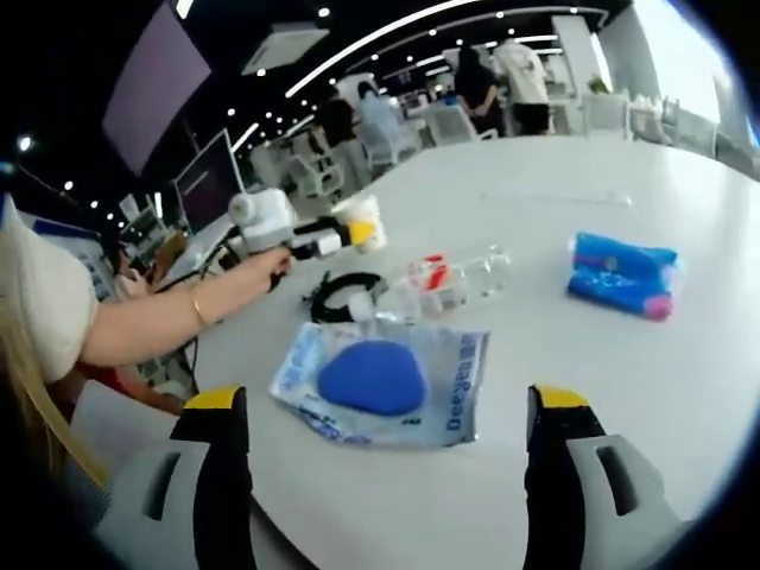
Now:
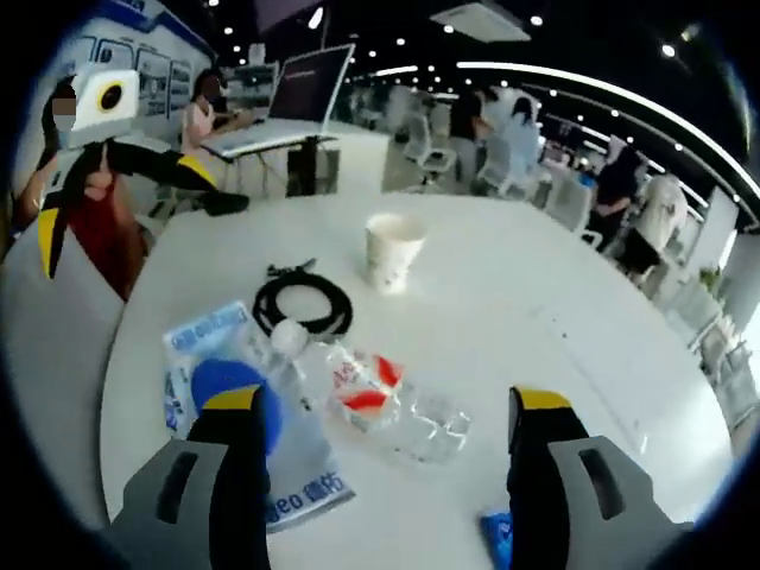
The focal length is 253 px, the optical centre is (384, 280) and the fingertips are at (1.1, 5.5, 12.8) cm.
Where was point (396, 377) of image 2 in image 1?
[439, 256]
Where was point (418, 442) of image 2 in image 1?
[487, 279]
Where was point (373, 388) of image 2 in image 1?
[433, 266]
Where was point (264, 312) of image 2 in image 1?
[329, 314]
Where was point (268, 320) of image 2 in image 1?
[336, 315]
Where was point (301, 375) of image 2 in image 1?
[389, 317]
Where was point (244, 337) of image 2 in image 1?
[330, 338]
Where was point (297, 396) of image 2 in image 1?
[400, 327]
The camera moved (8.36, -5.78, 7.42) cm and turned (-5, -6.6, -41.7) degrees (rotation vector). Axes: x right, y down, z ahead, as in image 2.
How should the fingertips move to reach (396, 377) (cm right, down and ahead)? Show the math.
In image 1: (439, 256)
Lens distortion: small
Corrected for the turn = (439, 256) rotated by (5, 6.6, 41.7) degrees = (478, 289)
Disparity in y = 289 - 377 = -88 px
Pixels from centre = 289 - 280 = 9 px
Depth = (focal length * move down - pixels from centre * move ahead) / disparity = (253 * (-5.78) - 9 * 7.42) / (-88) = (-1462.34 - 66.78) / (-88) = -1529.12 / (-88) = 17.4 cm
Right of the camera: about 0.8 cm
Down from the camera: about 7.0 cm
From the fingertips = (right, down, depth) - fingertips = (0.8, 7.0, 17.4) - (1.1, 5.5, 12.8) = (-0.3, 1.5, 4.6) cm
Would closing now pinch that exact spot? no
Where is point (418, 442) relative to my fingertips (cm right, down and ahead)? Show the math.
In image 1: (487, 279)
Lens distortion: too large to triangulate
Depth by eye: about 17.3 cm
Right of the camera: about 2.7 cm
Down from the camera: about 13.1 cm
From the fingertips = (right, down, depth) - fingertips = (2.7, 13.1, 17.3) - (1.1, 5.5, 12.8) = (1.6, 7.6, 4.5) cm
Would closing now pinch that exact spot? no
